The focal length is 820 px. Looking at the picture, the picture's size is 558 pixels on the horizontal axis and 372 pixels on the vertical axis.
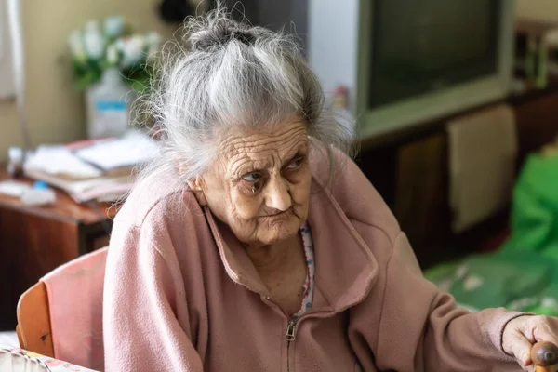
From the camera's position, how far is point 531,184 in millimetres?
3078

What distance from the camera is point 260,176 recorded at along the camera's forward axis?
1348 millimetres

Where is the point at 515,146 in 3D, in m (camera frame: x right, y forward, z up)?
(0.98, 3.40, 0.16)

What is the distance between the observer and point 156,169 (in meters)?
1.39

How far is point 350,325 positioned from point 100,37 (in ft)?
4.46

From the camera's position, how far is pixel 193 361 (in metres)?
1.29

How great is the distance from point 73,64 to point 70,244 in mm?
746

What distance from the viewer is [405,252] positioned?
5.01ft

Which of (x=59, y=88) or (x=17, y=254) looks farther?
(x=59, y=88)

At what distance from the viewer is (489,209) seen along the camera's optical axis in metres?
3.39

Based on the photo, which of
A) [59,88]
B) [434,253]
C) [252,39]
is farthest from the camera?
[434,253]

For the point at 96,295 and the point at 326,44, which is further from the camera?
the point at 326,44

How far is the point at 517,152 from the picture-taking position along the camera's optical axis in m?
3.53

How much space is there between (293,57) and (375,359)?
579 mm

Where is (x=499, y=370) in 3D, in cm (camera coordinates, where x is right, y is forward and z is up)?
(38, 141, -32)

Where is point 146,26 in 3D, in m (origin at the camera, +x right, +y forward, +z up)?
(-0.45, 2.77, 0.54)

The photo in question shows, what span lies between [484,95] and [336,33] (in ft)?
2.93

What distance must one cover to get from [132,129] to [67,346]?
3.93 ft

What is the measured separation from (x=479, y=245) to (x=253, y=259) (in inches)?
86.3

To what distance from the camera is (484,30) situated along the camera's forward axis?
336 centimetres

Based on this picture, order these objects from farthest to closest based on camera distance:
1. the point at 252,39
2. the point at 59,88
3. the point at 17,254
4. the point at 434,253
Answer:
the point at 434,253 > the point at 59,88 > the point at 17,254 > the point at 252,39

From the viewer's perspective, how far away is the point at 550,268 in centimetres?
296

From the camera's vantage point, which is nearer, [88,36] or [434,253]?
[88,36]
